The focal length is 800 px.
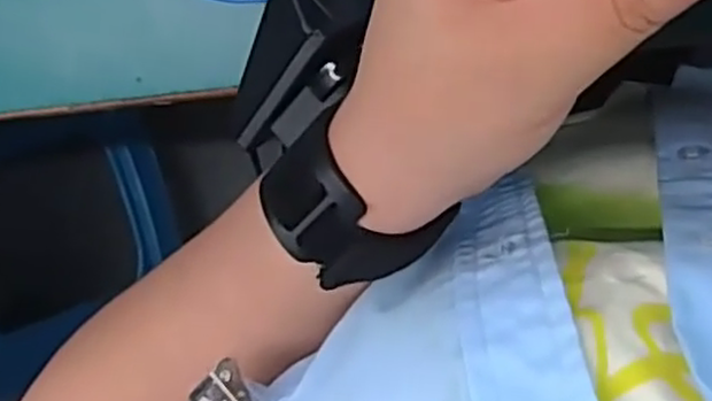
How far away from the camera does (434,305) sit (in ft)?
0.737

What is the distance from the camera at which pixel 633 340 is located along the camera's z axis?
0.660ft

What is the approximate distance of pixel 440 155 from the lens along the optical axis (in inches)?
7.90

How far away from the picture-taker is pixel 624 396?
0.632 feet

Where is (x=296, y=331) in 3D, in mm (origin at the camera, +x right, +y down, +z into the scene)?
(-18, 42, 275)

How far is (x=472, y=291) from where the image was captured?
0.735 feet

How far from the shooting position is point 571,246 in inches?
9.38

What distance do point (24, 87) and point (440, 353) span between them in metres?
0.550

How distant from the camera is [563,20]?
0.174 metres

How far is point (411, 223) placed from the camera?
0.230 metres

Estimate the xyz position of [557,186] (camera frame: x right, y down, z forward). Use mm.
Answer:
(83, -6, 317)

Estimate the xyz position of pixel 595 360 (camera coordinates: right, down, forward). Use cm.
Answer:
(6.0, 3.9, 19.7)

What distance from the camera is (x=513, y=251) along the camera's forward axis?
238 millimetres
